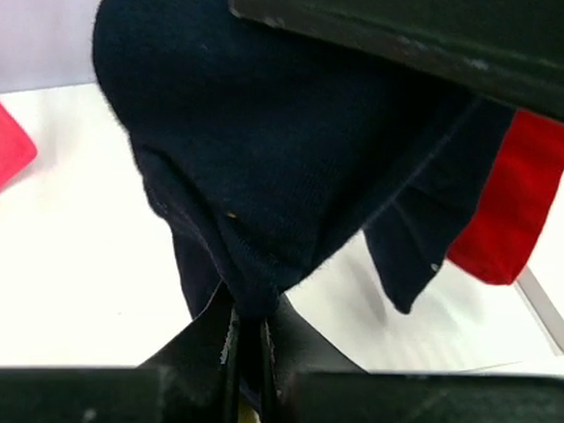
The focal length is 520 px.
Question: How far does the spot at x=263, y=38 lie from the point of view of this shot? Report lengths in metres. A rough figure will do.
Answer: 0.09 m

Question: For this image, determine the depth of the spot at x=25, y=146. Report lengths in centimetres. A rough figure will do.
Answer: 45 cm

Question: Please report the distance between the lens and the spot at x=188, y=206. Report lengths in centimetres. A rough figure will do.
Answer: 11 cm

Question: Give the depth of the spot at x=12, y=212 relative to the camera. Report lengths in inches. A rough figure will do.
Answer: 17 in

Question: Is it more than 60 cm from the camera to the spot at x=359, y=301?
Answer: no

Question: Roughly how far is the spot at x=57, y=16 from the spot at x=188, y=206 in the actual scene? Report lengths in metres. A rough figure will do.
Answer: 0.55 m

